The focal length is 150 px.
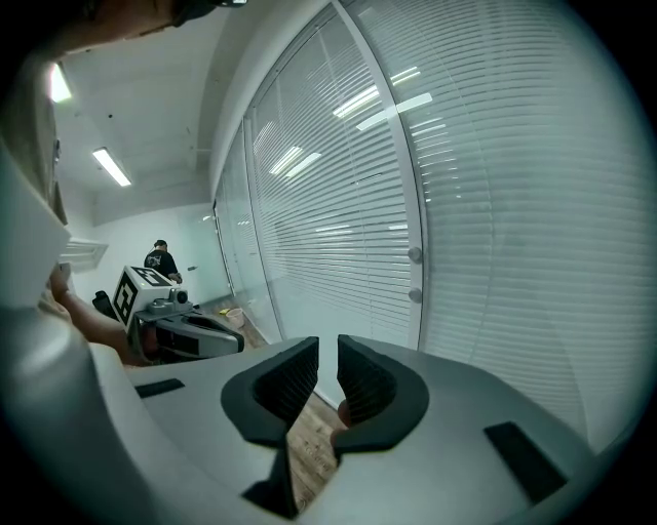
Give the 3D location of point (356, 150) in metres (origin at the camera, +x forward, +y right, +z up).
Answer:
(0.423, 0.093, 0.349)

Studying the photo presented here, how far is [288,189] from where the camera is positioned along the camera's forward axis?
2.415 ft

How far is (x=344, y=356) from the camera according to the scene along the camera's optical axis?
0.10 metres

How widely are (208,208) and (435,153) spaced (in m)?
4.71

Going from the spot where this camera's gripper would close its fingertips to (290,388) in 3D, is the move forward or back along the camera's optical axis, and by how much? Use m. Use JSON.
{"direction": "back", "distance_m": 0.038}

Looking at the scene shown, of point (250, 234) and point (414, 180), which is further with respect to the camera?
point (250, 234)

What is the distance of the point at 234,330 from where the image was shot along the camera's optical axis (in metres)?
0.17

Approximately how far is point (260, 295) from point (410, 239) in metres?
1.54

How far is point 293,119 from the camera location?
23.45 inches

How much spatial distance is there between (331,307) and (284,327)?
2.456 ft

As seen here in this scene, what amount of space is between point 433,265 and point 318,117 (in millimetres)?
675

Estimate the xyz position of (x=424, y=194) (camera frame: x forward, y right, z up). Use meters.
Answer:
(0.328, 0.240, 0.164)

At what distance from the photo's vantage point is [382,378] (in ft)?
0.22

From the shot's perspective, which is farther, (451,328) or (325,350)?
(325,350)

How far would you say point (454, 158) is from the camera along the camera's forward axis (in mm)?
254

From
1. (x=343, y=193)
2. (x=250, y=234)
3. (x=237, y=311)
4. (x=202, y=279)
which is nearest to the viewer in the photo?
(x=343, y=193)

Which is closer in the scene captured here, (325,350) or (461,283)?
(461,283)

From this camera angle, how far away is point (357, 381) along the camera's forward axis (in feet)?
0.28

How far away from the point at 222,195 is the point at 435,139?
2796mm

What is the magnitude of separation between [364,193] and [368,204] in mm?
37

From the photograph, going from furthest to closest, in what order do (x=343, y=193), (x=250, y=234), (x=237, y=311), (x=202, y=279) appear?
(x=202, y=279)
(x=237, y=311)
(x=250, y=234)
(x=343, y=193)

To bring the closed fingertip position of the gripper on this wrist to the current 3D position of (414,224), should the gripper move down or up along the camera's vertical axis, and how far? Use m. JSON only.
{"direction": "up", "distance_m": 0.146}

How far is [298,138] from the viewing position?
1.973 ft

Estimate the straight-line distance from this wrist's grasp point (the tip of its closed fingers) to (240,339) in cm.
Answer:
11.4

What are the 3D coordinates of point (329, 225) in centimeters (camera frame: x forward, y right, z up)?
(59.3, 0.7, 13.9)

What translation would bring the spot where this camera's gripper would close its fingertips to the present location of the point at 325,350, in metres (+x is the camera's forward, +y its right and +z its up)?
(0.734, 0.000, -0.478)

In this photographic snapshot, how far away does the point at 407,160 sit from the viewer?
1.062 feet
